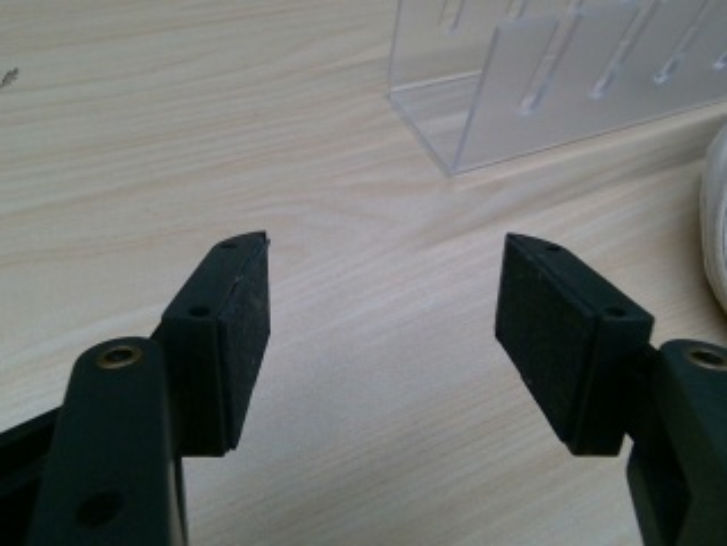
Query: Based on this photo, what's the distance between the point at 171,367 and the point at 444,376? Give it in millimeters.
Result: That's roughly 107 millimeters.
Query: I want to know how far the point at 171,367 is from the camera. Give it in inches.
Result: Approximately 3 inches.
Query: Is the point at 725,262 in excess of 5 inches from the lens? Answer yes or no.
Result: Yes
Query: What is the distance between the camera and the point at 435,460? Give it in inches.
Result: 6 inches from the camera.
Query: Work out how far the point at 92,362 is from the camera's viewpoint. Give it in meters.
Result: Approximately 0.07 meters.
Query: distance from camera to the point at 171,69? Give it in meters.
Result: It's 0.25 meters away.
